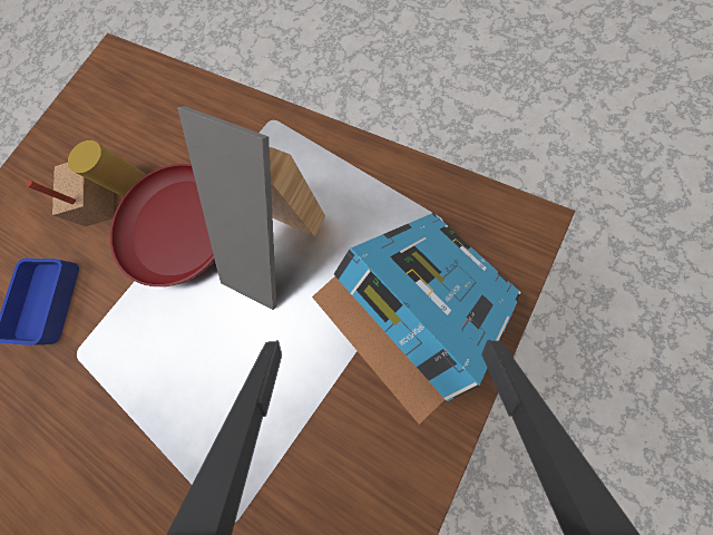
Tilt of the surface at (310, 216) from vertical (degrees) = 0°
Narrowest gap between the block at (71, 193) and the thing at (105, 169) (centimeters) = 1 cm
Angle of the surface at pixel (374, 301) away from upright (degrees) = 45°
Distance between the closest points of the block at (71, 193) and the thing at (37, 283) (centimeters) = 5 cm
